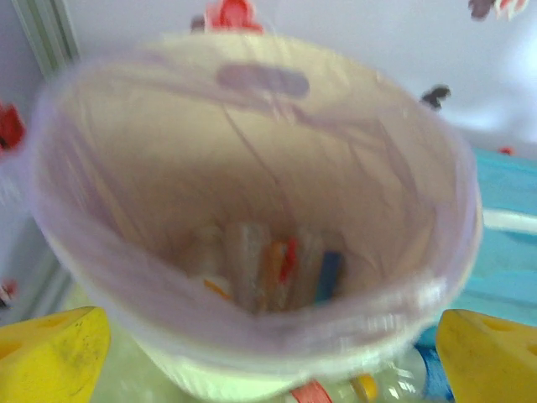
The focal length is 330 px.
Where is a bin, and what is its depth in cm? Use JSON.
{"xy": [109, 252], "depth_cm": 14.5}
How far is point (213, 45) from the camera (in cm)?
27.3
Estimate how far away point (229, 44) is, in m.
0.28
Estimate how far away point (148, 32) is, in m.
0.38
